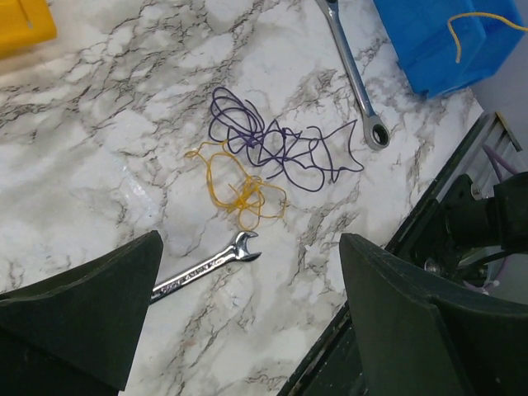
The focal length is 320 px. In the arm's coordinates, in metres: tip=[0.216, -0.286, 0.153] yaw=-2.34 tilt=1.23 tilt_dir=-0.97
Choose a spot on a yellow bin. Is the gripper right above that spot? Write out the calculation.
Yellow bin: at (26, 21)
Spot straight below the gripper: (177, 268)
Error right in the image ≈ -0.126 m
Error up in the image ≈ 0.153 m
Image right, in the arm's axes = (cos(yaw), sin(yaw)) = (cos(-2.34), sin(-2.34)) = (-0.696, -0.718)
Image up, in the arm's axes = (-sin(yaw), cos(yaw)) = (0.718, -0.696)
Move = error right × image right + error up × image up = -0.126 × (-0.696, -0.718) + 0.153 × (0.718, -0.696) = (0.198, -0.016) m
New position = tip + move = (0.216, -0.286) + (0.198, -0.016) = (0.414, -0.302) m
Distance to move = √(0.198² + (-0.016)²) = 0.199 m
Lined up (within 0.02 m)? 0.199 ≥ 0.02, so no
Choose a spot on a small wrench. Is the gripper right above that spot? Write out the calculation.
Small wrench: at (235, 252)
Spot straight below the gripper: (177, 268)
Error right in the image ≈ 0.049 m
Error up in the image ≈ 0.017 m
Image right, in the arm's axes = (cos(yaw), sin(yaw)) = (cos(-2.34), sin(-2.34)) = (-0.696, -0.718)
Image up, in the arm's axes = (-sin(yaw), cos(yaw)) = (0.718, -0.696)
Move = error right × image right + error up × image up = 0.049 × (-0.696, -0.718) + 0.017 × (0.718, -0.696) = (-0.022, -0.047) m
New position = tip + move = (0.216, -0.286) + (-0.022, -0.047) = (0.194, -0.333) m
Distance to move = √((-0.022)² + (-0.047)²) = 0.052 m
Lined up (within 0.02 m)? 0.052 ≥ 0.02, so no
